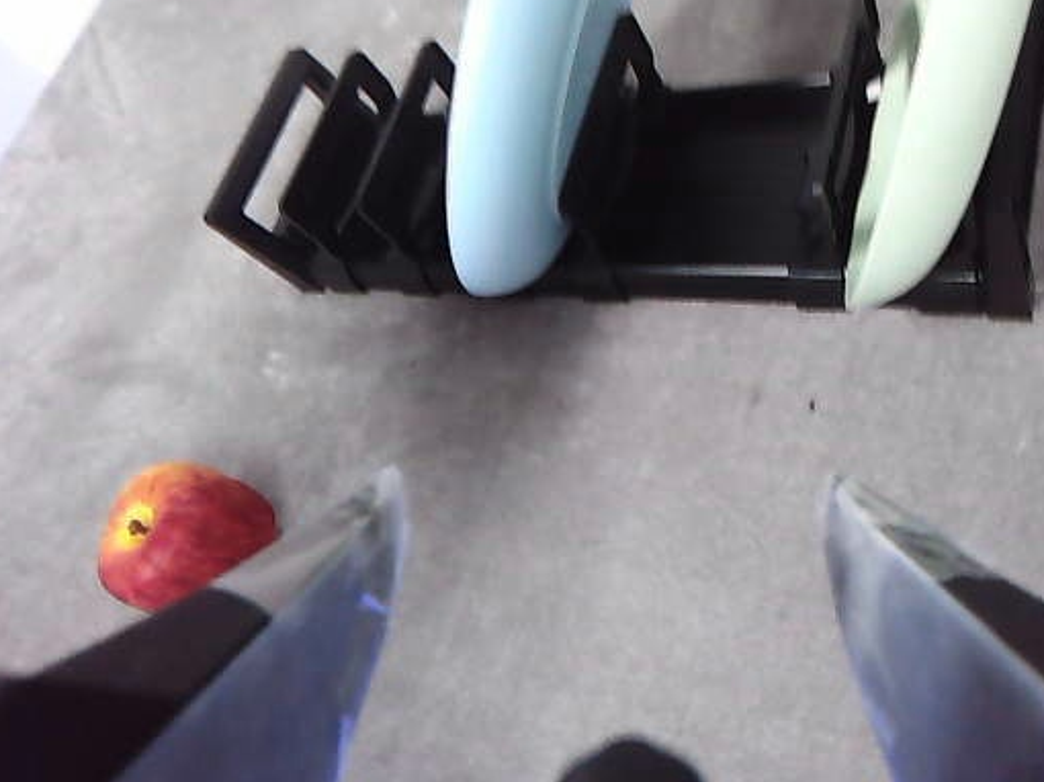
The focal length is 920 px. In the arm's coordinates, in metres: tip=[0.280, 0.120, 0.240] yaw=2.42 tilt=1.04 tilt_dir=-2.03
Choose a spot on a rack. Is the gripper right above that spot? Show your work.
Rack: at (703, 185)
Going straight down, the gripper lands at: (883, 770)
Error right in the picture ≈ -0.041 m
Error up in the picture ≈ 0.256 m
Picture right, in the arm's axes = (cos(yaw), sin(yaw)) = (cos(2.42), sin(2.42)) = (-0.751, 0.661)
Picture up, in the arm's axes = (-sin(yaw), cos(yaw)) = (-0.661, -0.751)
Move = error right × picture right + error up × picture up = -0.041 × (-0.751, 0.661) + 0.256 × (-0.661, -0.751) = (-0.138, -0.219) m
New position = tip + move = (0.280, 0.120) + (-0.138, -0.219) = (0.142, -0.099) m
Distance to move = √((-0.138)² + (-0.219)²) = 0.259 m
Lined up (within 0.02 m)? 0.259 ≥ 0.02, so no
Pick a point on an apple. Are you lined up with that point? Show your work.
Apple: at (183, 531)
Going straight down, the gripper lands at: (883, 770)
Error right in the picture ≈ -0.280 m
Error up in the picture ≈ 0.103 m
Picture right, in the arm's axes = (cos(yaw), sin(yaw)) = (cos(2.42), sin(2.42)) = (-0.751, 0.661)
Picture up, in the arm's axes = (-sin(yaw), cos(yaw)) = (-0.661, -0.751)
Move = error right × picture right + error up × picture up = -0.280 × (-0.751, 0.661) + 0.103 × (-0.661, -0.751) = (0.142, -0.262) m
New position = tip + move = (0.280, 0.120) + (0.142, -0.262) = (0.422, -0.142) m
Distance to move = √(0.142² + (-0.262)²) = 0.298 m
Lined up (within 0.02 m)? 0.298 ≥ 0.02, so no
